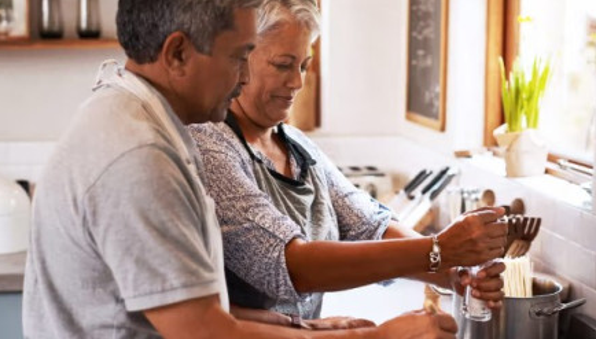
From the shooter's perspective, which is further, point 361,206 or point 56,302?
point 361,206

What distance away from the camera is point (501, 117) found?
12.7 ft

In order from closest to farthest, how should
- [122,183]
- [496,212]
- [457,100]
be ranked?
[122,183]
[496,212]
[457,100]

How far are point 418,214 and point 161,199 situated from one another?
2170 millimetres

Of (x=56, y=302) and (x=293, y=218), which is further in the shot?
(x=293, y=218)

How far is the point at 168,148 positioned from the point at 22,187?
2.71 m

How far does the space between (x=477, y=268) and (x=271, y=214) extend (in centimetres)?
50

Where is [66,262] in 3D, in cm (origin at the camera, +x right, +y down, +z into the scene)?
(-34, 14, 164)

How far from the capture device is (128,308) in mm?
1584

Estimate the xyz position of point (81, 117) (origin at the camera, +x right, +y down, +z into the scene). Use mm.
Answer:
(-314, -76, 1626)

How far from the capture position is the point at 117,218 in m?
1.55

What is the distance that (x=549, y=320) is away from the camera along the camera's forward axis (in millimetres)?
2631

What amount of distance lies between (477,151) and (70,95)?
163 cm

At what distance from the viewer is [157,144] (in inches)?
62.1

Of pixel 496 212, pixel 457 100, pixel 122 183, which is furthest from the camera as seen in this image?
pixel 457 100

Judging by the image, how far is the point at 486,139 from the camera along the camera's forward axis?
151 inches

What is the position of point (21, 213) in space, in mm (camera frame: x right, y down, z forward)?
(-972, 155, 3930)

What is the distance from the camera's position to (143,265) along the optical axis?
156 centimetres

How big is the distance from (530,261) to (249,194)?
1.03 m

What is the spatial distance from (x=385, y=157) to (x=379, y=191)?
27 centimetres

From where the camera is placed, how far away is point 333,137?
457 centimetres

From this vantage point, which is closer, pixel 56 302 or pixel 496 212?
pixel 56 302

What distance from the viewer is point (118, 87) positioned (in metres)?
1.67
